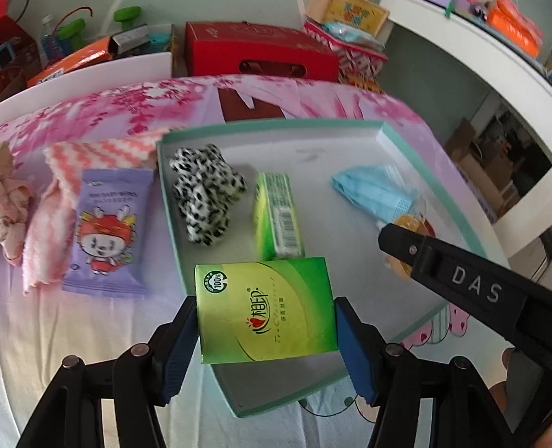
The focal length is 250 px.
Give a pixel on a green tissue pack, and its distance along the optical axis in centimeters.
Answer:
[266, 309], 10.6 centimeters

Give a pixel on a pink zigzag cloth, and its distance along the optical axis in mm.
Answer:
(50, 222), 137 mm

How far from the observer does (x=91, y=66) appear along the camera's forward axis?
26.9 cm

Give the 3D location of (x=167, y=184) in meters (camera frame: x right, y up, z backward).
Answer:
(-0.089, 0.034, -0.191)

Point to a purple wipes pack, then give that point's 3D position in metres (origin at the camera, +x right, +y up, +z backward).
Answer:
(107, 226), at (-0.119, 0.000, -0.148)

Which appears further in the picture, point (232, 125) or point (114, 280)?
point (232, 125)

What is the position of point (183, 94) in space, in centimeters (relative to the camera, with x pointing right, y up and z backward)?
(-12.8, 18.7, -30.5)

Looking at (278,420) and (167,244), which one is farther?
(167,244)

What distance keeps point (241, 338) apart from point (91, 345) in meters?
0.117

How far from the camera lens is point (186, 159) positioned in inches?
6.79

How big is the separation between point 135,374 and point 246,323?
2.16 inches

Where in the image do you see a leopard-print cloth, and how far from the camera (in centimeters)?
(205, 193), 14.4 centimeters

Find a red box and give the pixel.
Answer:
(257, 55)

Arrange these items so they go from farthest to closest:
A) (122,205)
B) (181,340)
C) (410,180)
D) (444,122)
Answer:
1. (444,122)
2. (410,180)
3. (122,205)
4. (181,340)

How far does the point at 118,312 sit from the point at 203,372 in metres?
0.072

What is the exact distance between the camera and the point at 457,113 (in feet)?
3.800

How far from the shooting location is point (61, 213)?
143mm

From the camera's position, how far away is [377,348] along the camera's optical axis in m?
0.074

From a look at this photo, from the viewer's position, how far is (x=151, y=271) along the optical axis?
164mm

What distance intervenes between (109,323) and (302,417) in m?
0.147

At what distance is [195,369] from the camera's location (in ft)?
0.442

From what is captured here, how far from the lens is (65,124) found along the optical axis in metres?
0.230
